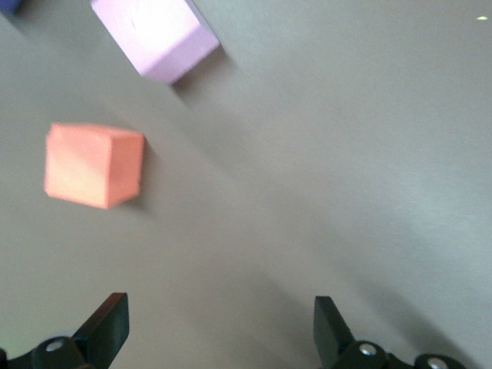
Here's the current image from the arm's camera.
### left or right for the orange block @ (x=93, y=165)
Left

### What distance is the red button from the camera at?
Not in frame

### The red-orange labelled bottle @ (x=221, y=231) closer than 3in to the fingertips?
Can't see any red-orange labelled bottle

